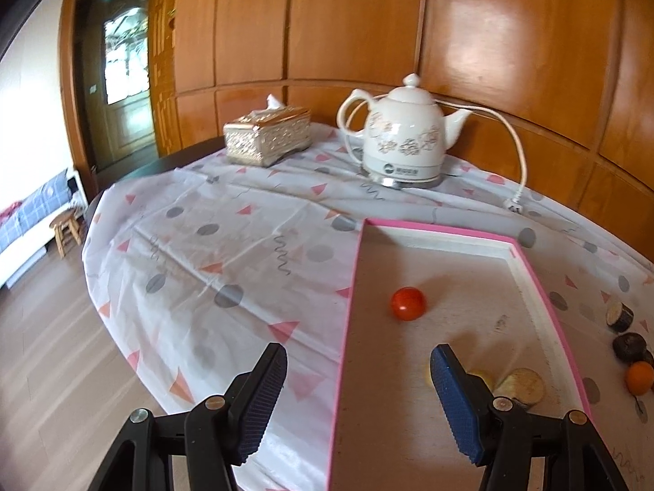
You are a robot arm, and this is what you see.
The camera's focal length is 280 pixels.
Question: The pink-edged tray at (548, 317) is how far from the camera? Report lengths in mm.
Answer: 213

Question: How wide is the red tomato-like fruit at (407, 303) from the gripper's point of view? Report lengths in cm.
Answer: 3.0

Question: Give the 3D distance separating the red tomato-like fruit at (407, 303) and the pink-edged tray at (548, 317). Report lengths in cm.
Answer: 14.0

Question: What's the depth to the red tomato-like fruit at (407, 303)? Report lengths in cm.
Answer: 22.0

